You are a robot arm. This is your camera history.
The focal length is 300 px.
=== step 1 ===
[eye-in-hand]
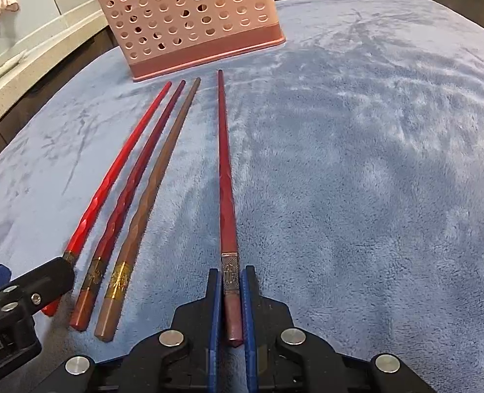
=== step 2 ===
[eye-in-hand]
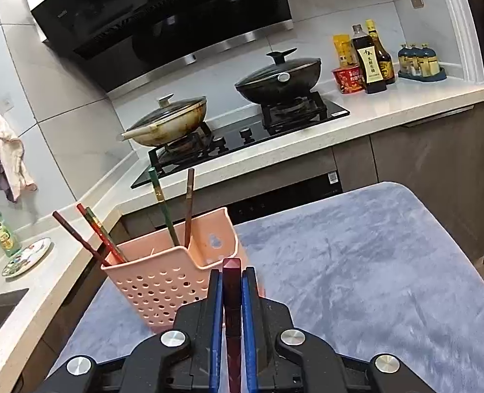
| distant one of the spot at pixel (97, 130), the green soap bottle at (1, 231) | the spot at pixel (97, 130) |
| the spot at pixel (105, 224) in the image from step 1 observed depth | 0.170 m |
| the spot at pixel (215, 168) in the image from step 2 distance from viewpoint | 0.856 m |
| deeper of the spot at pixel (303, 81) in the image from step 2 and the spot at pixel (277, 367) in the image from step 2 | the spot at pixel (303, 81) in the image from step 2 |
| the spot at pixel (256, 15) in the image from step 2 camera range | 1.079 m |
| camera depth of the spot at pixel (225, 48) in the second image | 1.193 m |
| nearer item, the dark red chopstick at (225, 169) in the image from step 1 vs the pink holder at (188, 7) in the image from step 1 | the dark red chopstick |
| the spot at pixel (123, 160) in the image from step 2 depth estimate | 1.301 m |
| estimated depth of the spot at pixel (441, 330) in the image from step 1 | 0.085 m |
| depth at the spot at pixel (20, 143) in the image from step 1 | 0.322 m |
